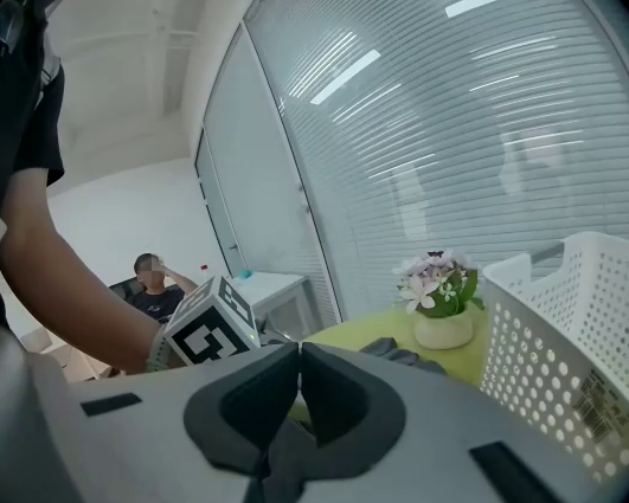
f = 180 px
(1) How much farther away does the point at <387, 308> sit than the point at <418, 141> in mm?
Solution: 258
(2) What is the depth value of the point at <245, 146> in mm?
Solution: 949
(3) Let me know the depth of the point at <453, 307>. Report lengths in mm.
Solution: 298
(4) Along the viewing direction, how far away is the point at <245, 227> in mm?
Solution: 1308
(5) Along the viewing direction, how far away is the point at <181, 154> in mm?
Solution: 1922
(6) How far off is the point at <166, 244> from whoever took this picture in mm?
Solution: 1846
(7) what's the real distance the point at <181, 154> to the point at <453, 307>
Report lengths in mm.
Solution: 3021
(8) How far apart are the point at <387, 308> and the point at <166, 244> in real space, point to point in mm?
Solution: 2480
